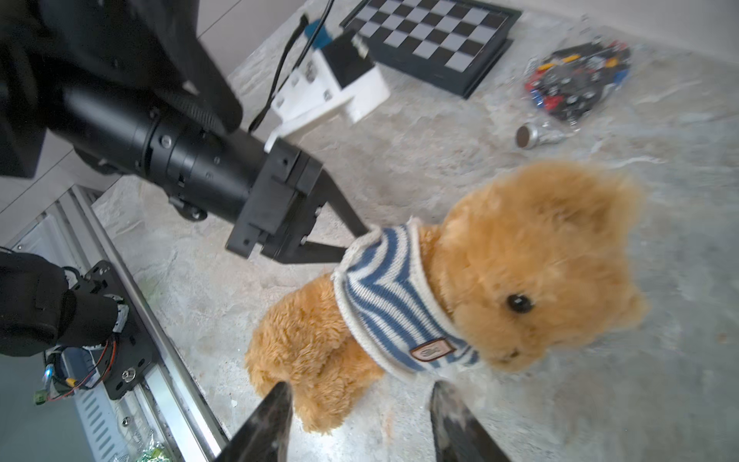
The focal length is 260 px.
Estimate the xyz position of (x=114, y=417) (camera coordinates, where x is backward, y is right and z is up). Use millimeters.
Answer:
(-324, -302, -196)

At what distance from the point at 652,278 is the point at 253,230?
37.6 cm

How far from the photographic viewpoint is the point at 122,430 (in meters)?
0.32

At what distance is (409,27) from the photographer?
40.3cm

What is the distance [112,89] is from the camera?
0.13 metres

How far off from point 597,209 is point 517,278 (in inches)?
1.85

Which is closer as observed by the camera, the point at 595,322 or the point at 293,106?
the point at 595,322

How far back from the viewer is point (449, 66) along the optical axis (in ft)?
1.18

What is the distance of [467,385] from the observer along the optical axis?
10.36 inches

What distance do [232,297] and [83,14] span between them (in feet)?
0.98

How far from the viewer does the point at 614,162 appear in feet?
1.00

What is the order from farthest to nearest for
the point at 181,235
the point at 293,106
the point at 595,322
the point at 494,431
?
1. the point at 181,235
2. the point at 494,431
3. the point at 293,106
4. the point at 595,322

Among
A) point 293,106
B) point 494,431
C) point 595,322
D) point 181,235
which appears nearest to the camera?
point 595,322

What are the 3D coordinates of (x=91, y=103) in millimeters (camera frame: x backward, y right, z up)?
(-130, -132, 69)

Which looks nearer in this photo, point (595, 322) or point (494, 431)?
point (595, 322)

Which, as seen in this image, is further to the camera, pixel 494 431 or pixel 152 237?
pixel 152 237

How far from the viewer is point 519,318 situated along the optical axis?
14.7 cm

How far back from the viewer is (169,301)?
372 mm

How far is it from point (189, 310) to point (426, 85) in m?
0.47

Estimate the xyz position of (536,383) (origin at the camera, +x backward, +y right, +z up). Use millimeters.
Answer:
(-252, 176, -122)

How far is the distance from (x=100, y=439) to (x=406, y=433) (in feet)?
1.23

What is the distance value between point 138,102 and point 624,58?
495 millimetres

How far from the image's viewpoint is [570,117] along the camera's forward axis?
32.4cm
